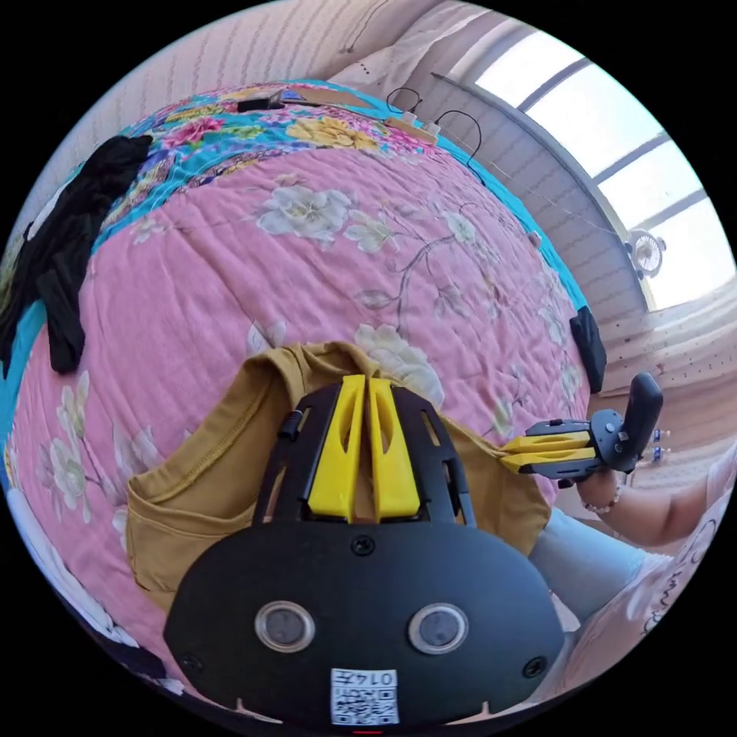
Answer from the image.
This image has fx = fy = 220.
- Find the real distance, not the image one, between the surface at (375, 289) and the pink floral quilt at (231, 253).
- 189 millimetres
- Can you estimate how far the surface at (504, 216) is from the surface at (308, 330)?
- 782 millimetres
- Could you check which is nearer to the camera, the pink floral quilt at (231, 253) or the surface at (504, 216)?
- The pink floral quilt at (231, 253)
